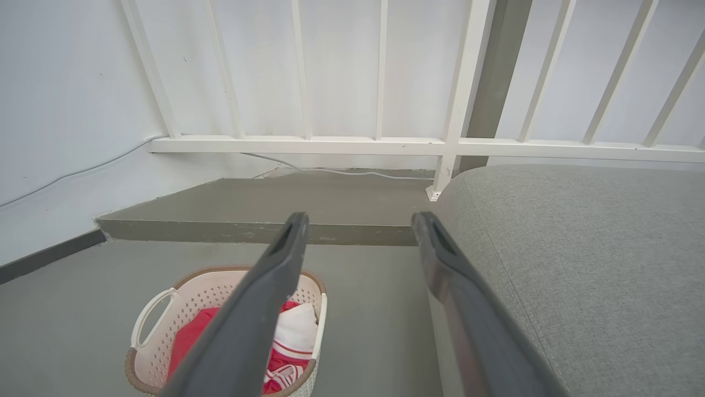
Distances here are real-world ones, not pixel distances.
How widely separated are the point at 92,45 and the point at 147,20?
0.437 feet

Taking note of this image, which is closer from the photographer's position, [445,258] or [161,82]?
[445,258]

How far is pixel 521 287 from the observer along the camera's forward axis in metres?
0.26

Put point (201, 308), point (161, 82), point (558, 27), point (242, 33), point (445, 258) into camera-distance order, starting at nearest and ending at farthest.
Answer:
point (445, 258) < point (201, 308) < point (558, 27) < point (161, 82) < point (242, 33)

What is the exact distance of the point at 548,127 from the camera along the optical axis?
767mm

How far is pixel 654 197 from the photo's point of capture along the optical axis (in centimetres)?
31.6

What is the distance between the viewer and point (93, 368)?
0.47 metres

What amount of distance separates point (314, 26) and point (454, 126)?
1.656 ft

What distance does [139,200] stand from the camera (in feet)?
2.57

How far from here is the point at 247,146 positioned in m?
0.73

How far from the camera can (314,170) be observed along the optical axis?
0.97 meters

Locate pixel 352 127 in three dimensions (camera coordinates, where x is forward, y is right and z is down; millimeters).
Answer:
(956, -1, -246)

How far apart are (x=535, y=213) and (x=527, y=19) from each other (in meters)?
0.68

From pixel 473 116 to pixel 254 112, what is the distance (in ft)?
2.45

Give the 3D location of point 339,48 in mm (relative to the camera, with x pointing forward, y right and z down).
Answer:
(819, -40, -456)

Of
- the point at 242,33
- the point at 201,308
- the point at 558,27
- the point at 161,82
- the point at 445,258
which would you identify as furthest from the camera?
the point at 242,33

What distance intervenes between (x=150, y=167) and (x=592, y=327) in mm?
980

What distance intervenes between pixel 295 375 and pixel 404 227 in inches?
16.32

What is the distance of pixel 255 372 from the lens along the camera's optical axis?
2.56 inches

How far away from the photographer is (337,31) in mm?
795

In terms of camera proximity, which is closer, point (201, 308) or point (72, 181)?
point (201, 308)

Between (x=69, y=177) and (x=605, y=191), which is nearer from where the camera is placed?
(x=605, y=191)

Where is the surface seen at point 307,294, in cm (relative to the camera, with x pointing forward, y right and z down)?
(51.1, -8.6, 18.6)
